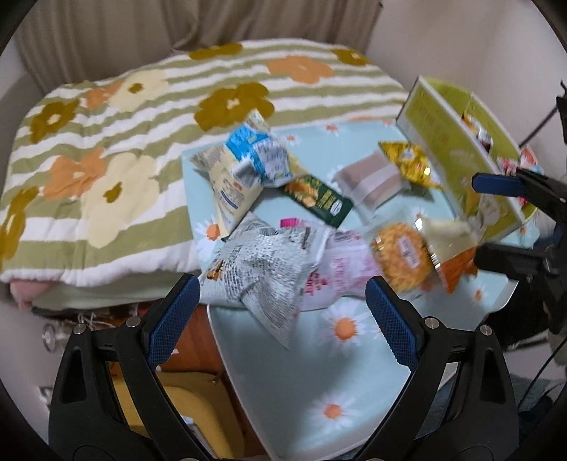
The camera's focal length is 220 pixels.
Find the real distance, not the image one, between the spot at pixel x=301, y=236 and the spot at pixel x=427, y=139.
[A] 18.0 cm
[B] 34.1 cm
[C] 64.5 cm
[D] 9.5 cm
B
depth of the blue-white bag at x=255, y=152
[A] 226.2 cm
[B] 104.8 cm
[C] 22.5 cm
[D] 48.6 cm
C
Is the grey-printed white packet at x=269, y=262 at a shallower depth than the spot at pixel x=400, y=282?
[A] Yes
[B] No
A
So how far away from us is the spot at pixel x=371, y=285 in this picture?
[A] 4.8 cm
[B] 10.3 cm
B
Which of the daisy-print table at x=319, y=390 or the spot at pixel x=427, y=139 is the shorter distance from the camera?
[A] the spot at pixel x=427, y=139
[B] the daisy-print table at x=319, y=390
B
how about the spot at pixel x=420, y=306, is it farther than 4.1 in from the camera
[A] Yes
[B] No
A
